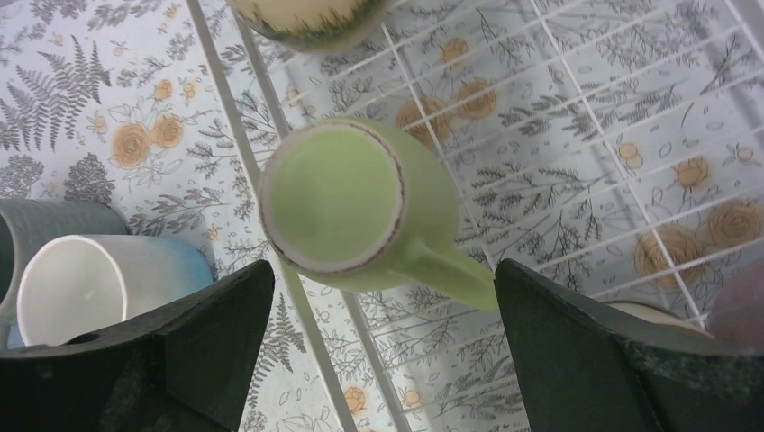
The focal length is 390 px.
Operator: Does the grey mug located at column 35, row 220 have to shift right or left so it's in the horizontal middle of the photo?
1. left 2. right
Robot: 2
Operator: Consider the green mug located at column 359, row 200. Is the grey mug located at column 35, row 220 to its right or its left in the image?
1. right 2. left
Robot: 2
Operator: Would carrying the green mug located at column 359, row 200 to the grey mug located at column 35, row 220 move it farther from the camera or closer to the camera?
1. farther 2. closer
Robot: 1
